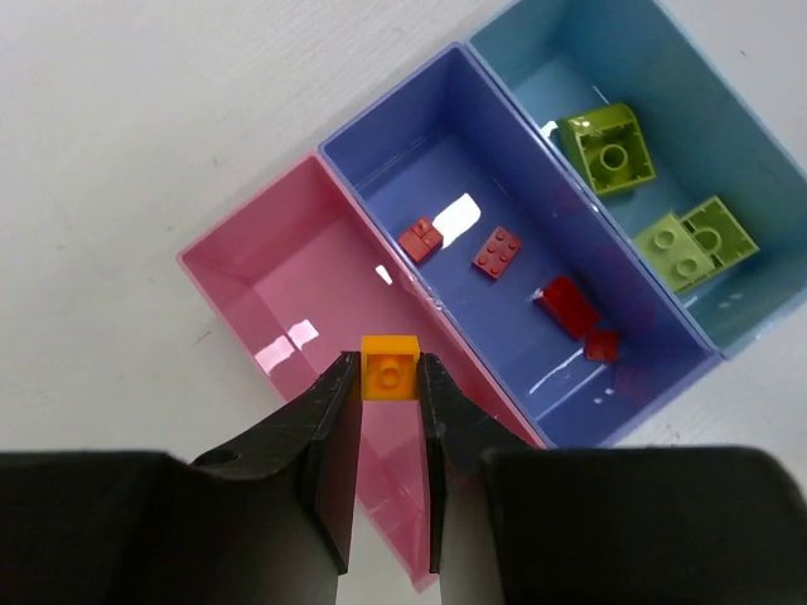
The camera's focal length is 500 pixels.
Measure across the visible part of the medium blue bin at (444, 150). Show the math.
True size ≈ 16.4 cm
Opposite edges: (387, 95), (646, 415)
Size in the image = √((646 − 387)² + (415 − 95)²) = 412 px
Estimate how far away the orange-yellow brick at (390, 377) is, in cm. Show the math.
True size ≈ 1.8 cm
Opposite edges: (390, 335), (390, 400)
Size in the image = 400 − 335 = 65 px
Distance = focal length × true size / size in the image = 500 × 1.8 / 65 = 13.8 cm
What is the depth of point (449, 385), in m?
0.113
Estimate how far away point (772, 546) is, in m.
0.030
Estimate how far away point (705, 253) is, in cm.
23.2
